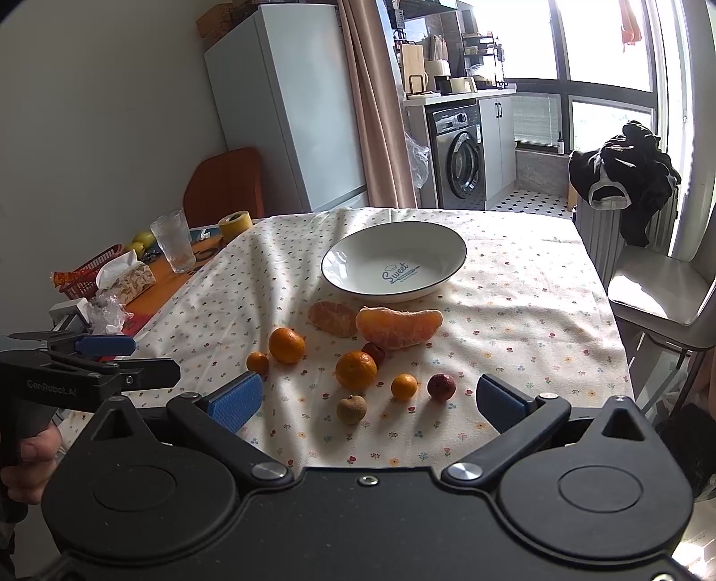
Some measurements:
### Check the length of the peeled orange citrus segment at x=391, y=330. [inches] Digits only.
3.4

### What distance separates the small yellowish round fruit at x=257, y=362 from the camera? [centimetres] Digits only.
36.1

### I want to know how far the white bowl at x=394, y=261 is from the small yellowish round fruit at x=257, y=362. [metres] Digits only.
0.259

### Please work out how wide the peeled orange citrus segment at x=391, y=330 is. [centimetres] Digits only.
4.1

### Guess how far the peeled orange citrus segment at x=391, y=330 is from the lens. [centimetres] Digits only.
35.1

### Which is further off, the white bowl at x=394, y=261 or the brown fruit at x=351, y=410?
white bowl

